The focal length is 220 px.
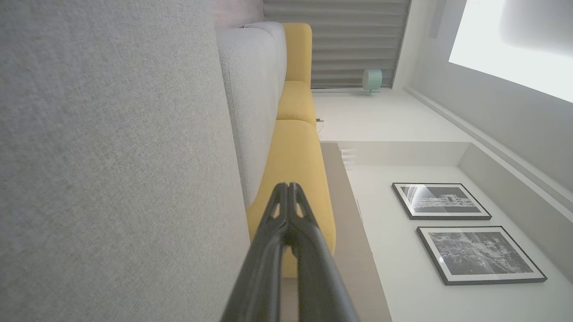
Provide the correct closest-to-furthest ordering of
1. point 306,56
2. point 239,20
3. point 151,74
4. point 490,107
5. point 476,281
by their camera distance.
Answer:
point 151,74, point 476,281, point 239,20, point 490,107, point 306,56

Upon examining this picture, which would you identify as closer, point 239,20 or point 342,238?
point 342,238

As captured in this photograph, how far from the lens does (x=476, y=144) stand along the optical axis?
6.540 ft

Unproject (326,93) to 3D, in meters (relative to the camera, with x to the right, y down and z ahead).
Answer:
(0.615, -1.208, 3.407)

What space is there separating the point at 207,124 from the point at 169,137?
95 millimetres

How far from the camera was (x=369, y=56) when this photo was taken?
3.404 m

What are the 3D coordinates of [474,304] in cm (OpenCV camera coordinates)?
(99.7, 71.3, 110.8)

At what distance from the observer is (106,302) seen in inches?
5.80

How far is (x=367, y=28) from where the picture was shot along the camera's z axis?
3184 mm

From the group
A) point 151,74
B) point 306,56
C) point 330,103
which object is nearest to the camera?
point 151,74

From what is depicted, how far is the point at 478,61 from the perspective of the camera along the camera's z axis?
7.256 feet

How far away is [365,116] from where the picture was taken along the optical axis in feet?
8.454

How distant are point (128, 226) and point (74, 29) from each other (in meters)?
0.134

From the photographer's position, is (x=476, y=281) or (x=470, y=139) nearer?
(x=476, y=281)

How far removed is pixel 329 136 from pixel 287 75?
110.3 centimetres

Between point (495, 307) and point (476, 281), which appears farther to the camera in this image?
point (476, 281)

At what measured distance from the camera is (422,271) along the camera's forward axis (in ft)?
4.201

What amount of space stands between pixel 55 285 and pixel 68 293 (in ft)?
0.035

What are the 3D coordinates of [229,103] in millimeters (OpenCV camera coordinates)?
(-153, -182, 587)

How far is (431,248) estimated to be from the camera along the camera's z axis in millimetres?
1375

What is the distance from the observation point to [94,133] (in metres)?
0.135

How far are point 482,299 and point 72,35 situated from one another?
5.716 feet

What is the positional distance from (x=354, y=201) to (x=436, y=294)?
66.3cm
